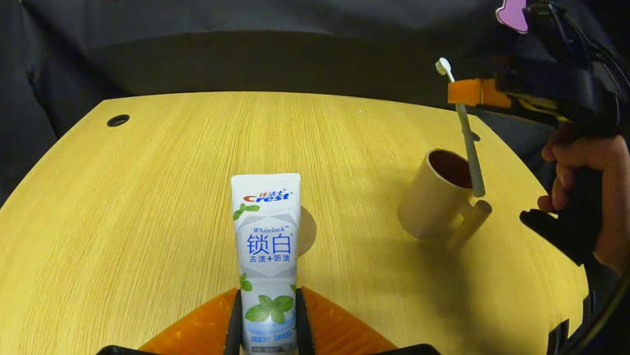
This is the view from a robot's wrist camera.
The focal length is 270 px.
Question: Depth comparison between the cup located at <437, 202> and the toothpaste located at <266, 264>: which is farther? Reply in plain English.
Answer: Checking the cup located at <437, 202> against the toothpaste located at <266, 264>, the farther from the camera turns out to be the cup.

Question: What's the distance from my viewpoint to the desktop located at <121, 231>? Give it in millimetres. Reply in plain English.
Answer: The depth of the desktop located at <121, 231> is 239 mm.

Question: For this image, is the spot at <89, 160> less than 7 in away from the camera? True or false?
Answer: False.

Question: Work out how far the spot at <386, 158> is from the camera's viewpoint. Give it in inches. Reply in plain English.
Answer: The spot at <386, 158> appears at a camera distance of 16.6 in.

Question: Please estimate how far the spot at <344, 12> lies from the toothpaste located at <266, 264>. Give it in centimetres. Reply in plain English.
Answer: Measured point to point, the spot at <344, 12> and the toothpaste located at <266, 264> are 55.6 cm apart.

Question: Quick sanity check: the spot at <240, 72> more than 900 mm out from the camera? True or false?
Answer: False.

